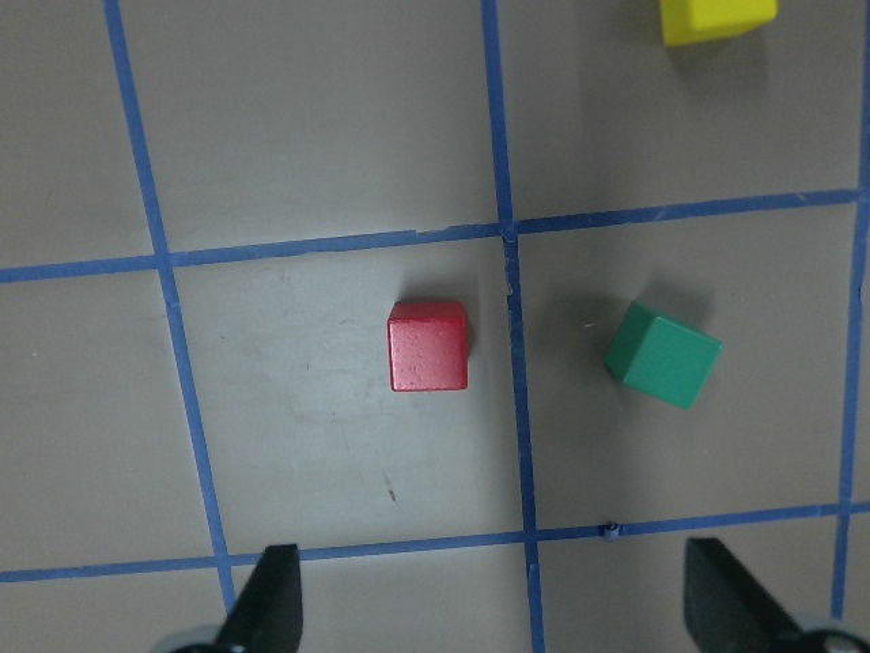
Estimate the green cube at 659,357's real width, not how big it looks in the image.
approximately 6.3 cm

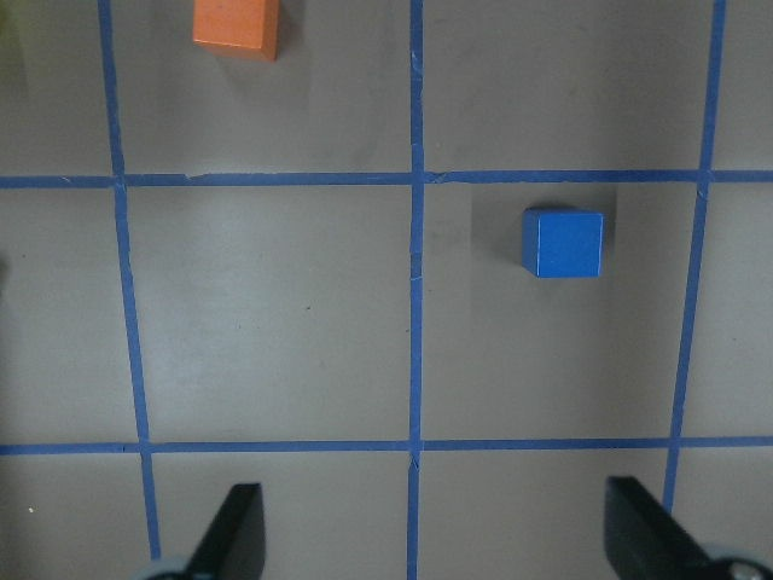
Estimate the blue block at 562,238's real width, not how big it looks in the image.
approximately 6.0 cm

